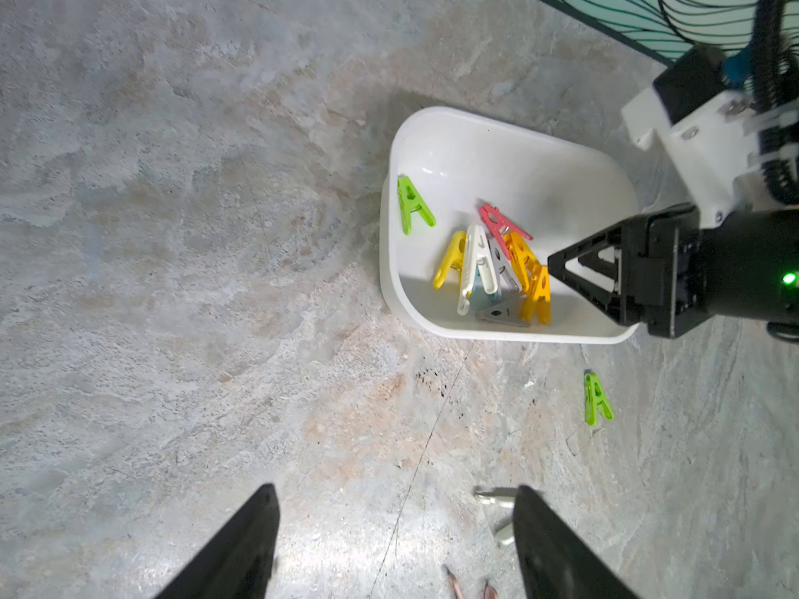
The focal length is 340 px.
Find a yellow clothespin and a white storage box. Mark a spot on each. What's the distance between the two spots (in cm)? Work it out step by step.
Yellow clothespin: pixel (457, 244), depth ≈ 31.0 cm
White storage box: pixel (470, 160), depth ≈ 31.3 cm
Gap in the image plane ≈ 7.5 cm
Depth gap = 31.3 - 31.0 = 0.3 cm
Straight-line distance = √(gap in the image plane² + depth gap²) = √(7.5² + 0.3²) = 7.5 cm
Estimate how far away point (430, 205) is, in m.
0.315
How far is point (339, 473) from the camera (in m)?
0.262
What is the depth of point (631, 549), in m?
0.343
